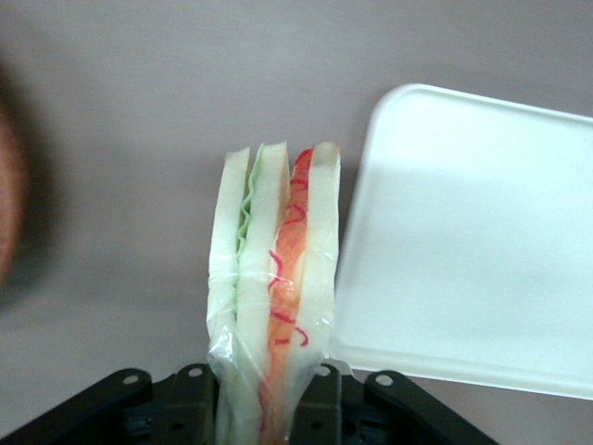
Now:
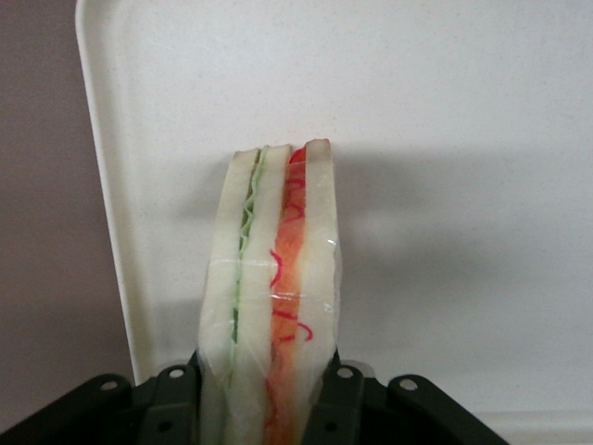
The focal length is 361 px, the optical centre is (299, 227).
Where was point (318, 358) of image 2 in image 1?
moved
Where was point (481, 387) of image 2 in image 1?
[522, 353]
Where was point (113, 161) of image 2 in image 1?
[360, 185]
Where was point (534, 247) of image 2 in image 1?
[574, 274]
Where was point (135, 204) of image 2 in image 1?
[362, 210]
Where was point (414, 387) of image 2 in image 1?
on the gripper
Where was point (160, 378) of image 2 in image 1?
on the gripper
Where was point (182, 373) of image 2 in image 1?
on the gripper
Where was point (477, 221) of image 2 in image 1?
[547, 254]
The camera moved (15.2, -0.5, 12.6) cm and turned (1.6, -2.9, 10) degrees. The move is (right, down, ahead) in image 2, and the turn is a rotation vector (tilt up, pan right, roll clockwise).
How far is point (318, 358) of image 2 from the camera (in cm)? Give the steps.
Match in image 1: it moved, so can't triangulate
Depth by eye ≈ 11.2 cm
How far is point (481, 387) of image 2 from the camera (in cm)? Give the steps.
Match in image 1: (522, 353)
Lens distortion: small
Corrected for the turn = (522, 353) rotated by (-1.6, 2.9, -10) degrees = (571, 325)
Parallax in x = 571 - 481 = 90 px
Pixels from centre = 571 - 299 = 272 px
Depth = (focal length · move right - pixels from centre · move ahead) / parallax = (361 · 15.2 - 272 · 12.6) / 90 = (5487.2 - 3427.2) / 90 = 2060 / 90 = 22.9 cm
